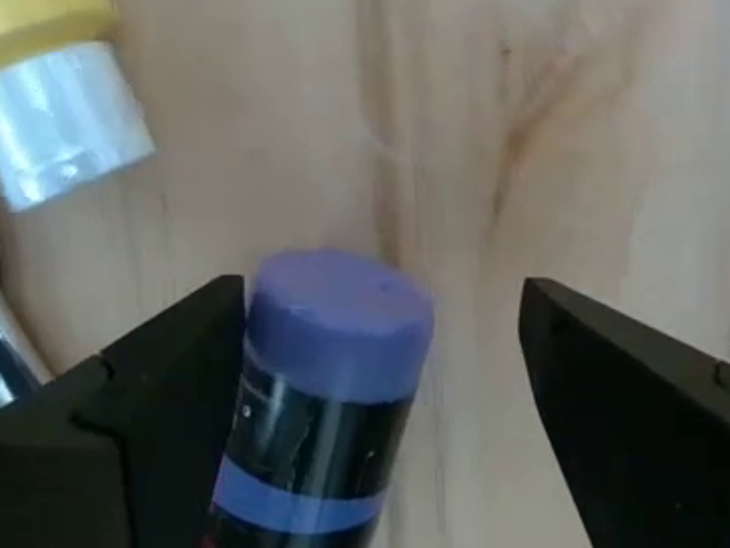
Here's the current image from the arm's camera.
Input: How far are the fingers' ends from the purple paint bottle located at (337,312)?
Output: Roughly 1.2 centimeters.
